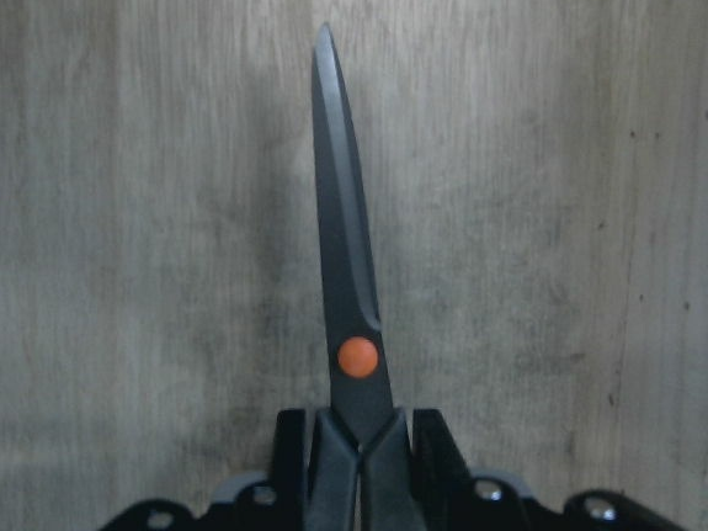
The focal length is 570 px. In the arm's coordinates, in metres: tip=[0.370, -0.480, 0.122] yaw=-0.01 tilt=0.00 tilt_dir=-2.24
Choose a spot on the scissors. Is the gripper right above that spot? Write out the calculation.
Scissors: at (376, 478)
Where the gripper would land: (359, 443)
Error right in the image ~ 0.003 m
Error up in the image ~ 0.003 m
Image right, in the arm's axes = (cos(yaw), sin(yaw)) = (cos(-0.01), sin(-0.01)) = (1.000, -0.010)
Image up, in the arm's axes = (-sin(yaw), cos(yaw)) = (0.010, 1.000)
Move = error right * image right + error up * image up = 0.003 * (1.000, -0.010) + 0.003 * (0.010, 1.000) = (0.003, 0.003) m
New position = tip + move = (0.370, -0.480) + (0.003, 0.003) = (0.373, -0.477) m
Distance to move = sqrt(0.003**2 + 0.003**2) = 0.004 m
Lined up (within 0.02 m)? 0.004 < 0.02, so yes
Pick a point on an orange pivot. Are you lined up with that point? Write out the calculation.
Orange pivot: at (358, 357)
Where the gripper would land: (359, 443)
Error right in the image ~ 0.000 m
Error up in the image ~ 0.030 m
Image right, in the arm's axes = (cos(yaw), sin(yaw)) = (cos(-0.01), sin(-0.01)) = (1.000, -0.010)
Image up, in the arm's axes = (-sin(yaw), cos(yaw)) = (0.010, 1.000)
Move = error right * image right + error up * image up = 0.000 * (1.000, -0.010) + 0.030 * (0.010, 1.000) = (0.000, 0.030) m
New position = tip + move = (0.370, -0.480) + (0.000, 0.030) = (0.370, -0.450) m
Distance to move = sqrt(0.000**2 + 0.030**2) = 0.030 m
Lined up (within 0.02 m)? 0.030 >= 0.02, so no
